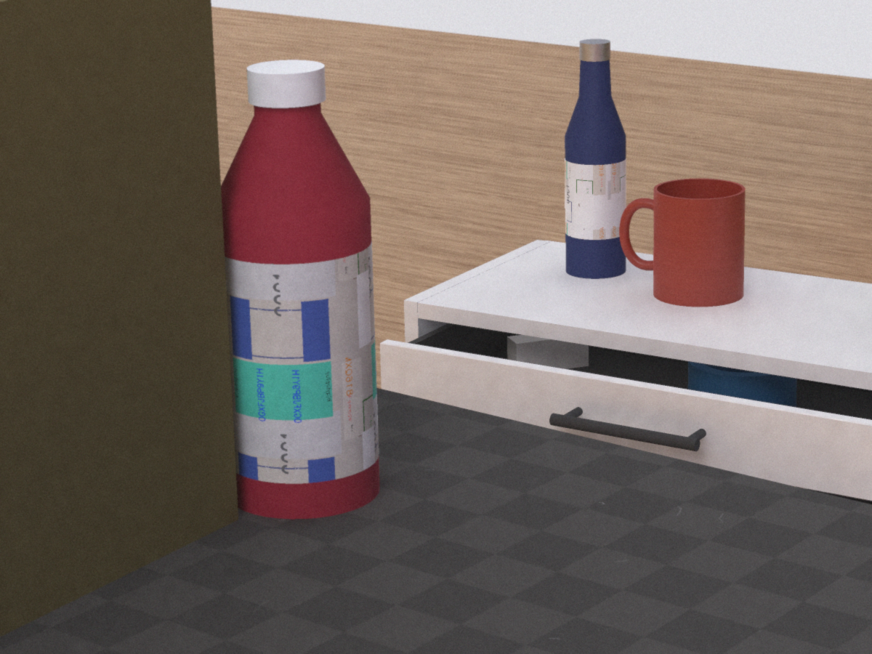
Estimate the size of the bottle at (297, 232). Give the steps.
True size ≈ 17.9 cm
Edge pixels: (288, 60), (312, 517)
Size in the image = √((312 − 288)² + (517 − 60)²) = 458 px
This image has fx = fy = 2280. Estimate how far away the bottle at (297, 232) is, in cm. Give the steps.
Distance = focal length × true size / size in the image = 2280 × 17.9 / 458 = 89.1 cm
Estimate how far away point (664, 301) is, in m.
2.170
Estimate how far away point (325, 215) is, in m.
0.870
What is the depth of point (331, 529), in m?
0.891
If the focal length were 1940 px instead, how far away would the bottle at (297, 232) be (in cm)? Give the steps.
Distance = focal length × true size / size in the image = 1940 × 17.9 / 458 = 75.8 cm
